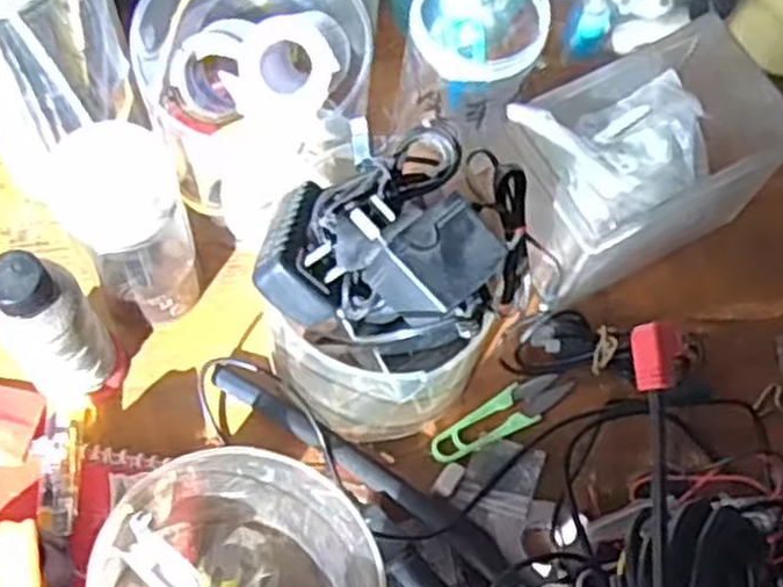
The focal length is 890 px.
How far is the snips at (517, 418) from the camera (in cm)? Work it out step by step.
Opposite edges: (430, 453), (572, 380)
Real size ≈ 9.5 cm
Size in the image = √((572 − 430)² + (453 − 380)²) = 160 px
Depth = focal length × real size ÷ size in the image = 890 × 9.5 ÷ 160 = 52.8 cm
